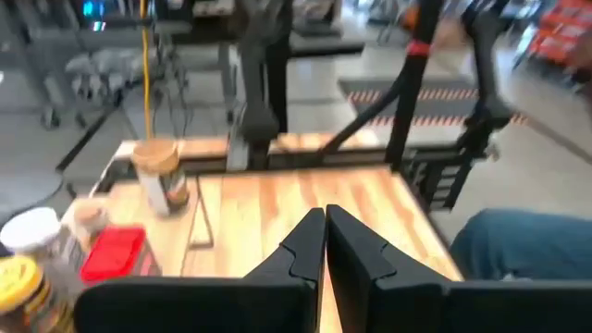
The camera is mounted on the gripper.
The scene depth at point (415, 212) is 2 feet.
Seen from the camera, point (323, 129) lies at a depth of 8 feet.
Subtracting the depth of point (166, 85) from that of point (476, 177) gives -3 feet.
